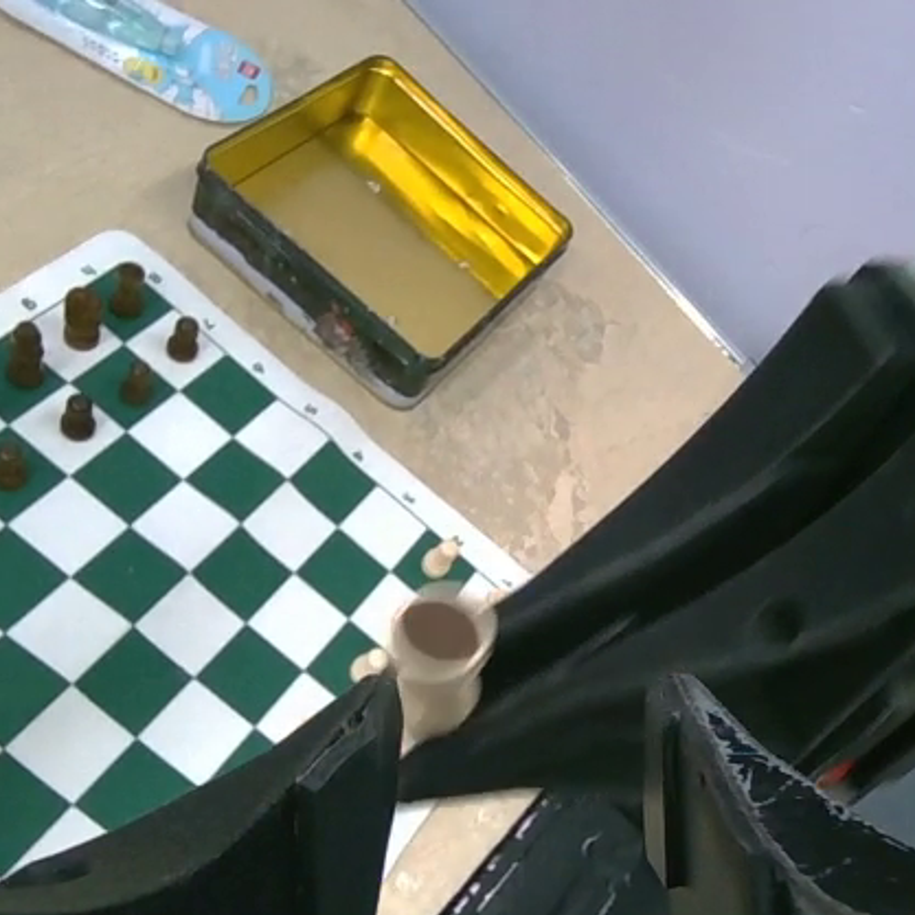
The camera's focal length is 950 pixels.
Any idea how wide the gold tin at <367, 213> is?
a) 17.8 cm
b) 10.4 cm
a) 17.8 cm

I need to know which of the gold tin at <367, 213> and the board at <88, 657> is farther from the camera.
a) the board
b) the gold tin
b) the gold tin

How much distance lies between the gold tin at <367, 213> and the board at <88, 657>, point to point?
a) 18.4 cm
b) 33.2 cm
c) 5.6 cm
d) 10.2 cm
b) 33.2 cm

